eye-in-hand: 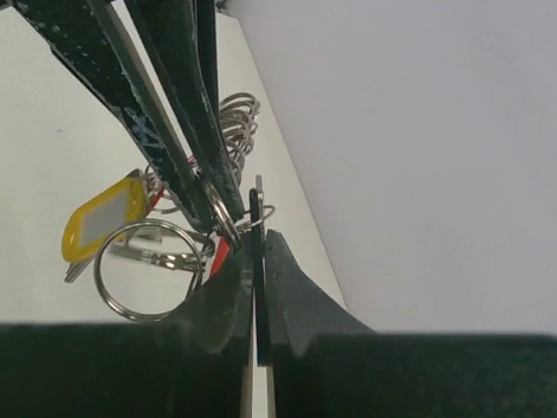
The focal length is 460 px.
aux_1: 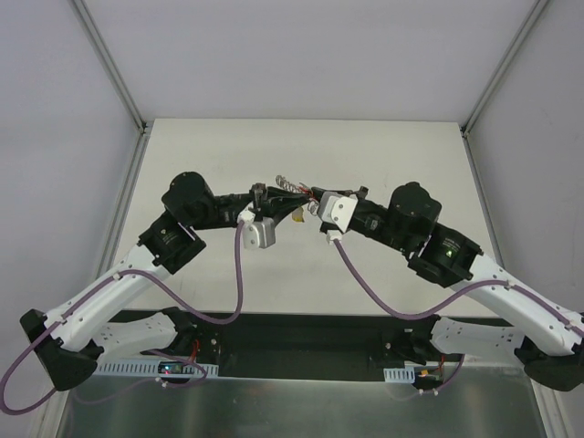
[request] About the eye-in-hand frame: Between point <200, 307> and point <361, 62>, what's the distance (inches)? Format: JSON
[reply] {"answer_in": 29.1}
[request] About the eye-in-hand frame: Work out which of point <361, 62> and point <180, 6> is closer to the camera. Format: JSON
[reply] {"answer": "point <180, 6>"}
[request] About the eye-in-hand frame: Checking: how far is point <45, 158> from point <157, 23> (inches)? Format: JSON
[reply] {"answer_in": 18.9}
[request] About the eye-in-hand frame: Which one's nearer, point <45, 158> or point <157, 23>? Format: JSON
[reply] {"answer": "point <157, 23>"}
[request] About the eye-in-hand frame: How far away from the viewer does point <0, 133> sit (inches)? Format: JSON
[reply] {"answer_in": 19.1}
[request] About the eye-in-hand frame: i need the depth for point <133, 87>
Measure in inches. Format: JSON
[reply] {"answer_in": 4.1}
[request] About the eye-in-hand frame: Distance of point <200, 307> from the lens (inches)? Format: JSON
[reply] {"answer_in": 3.4}
